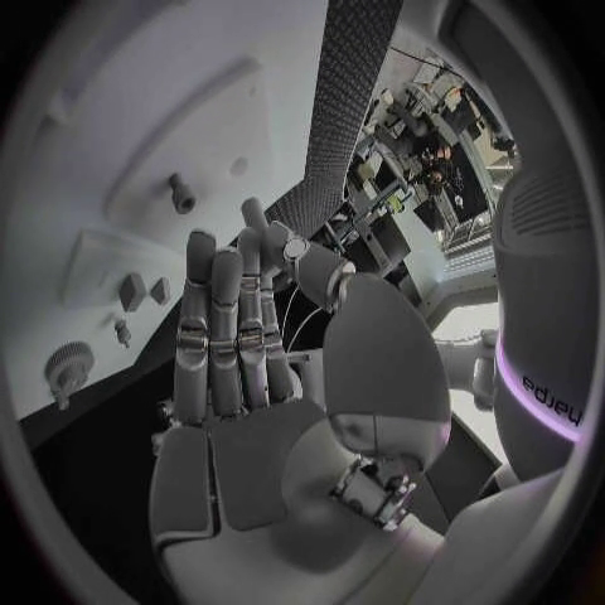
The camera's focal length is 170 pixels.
(1) Is the spot at pixel 260,140 at a shallower depth than the spot at pixel 385,232? (yes/no)
Solution: Yes.
(2) Is the spot at pixel 367,238 at a shallower depth than the spot at pixel 156,199? (yes/no)
Solution: No.
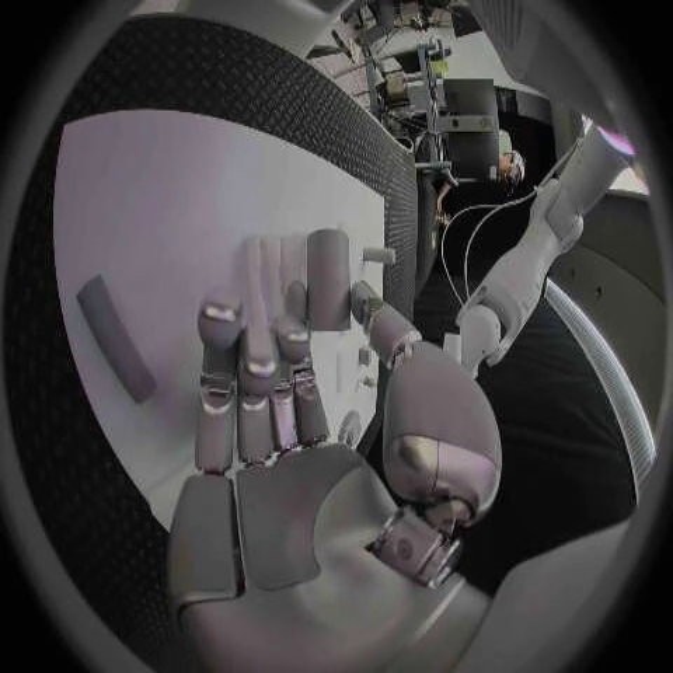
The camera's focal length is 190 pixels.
(3) Is the spot at pixel 178,327 at a shallower depth than the spot at pixel 255,222? (yes/no)
Solution: Yes.
(4) Is the spot at pixel 484,286 at a shallower depth than the spot at pixel 331,188? (yes/no)
Solution: No.
